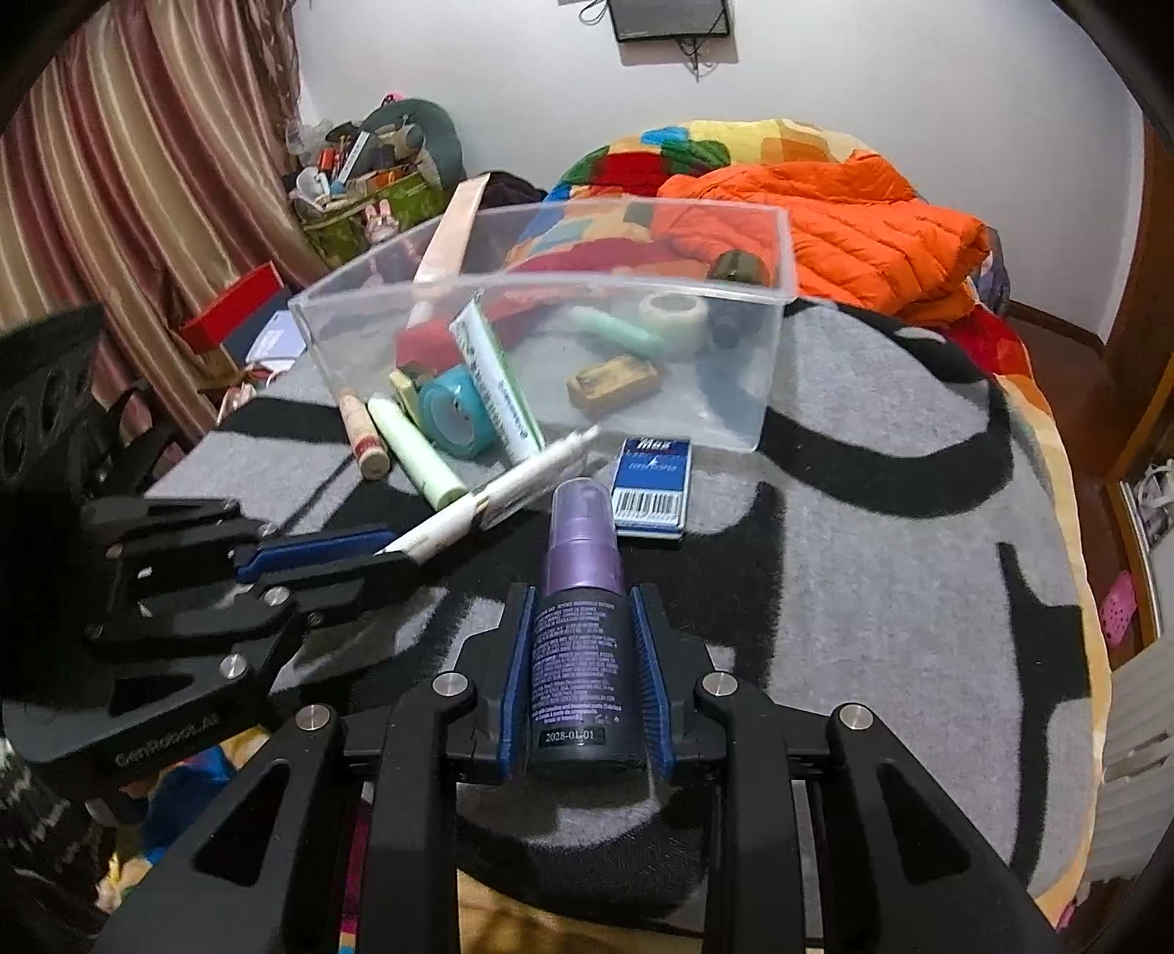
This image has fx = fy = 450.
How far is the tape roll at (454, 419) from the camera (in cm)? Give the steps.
Actual size ~ 3.9 cm
Edge pixels: (435, 378), (471, 458)
Apparent size = sqrt((471 - 435)**2 + (458 - 378)**2) = 88 px
Distance = focal length * actual size / apparent size = 450 * 3.9 / 88 = 19.9 cm
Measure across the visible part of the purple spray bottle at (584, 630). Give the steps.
Actual size ~ 2.3 cm
Edge pixels: (534, 629), (632, 631)
Apparent size = sqrt((632 - 534)**2 + (631 - 629)**2) = 98 px
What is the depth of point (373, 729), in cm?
6.8
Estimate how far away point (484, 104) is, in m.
1.312
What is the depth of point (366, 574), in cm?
12.6
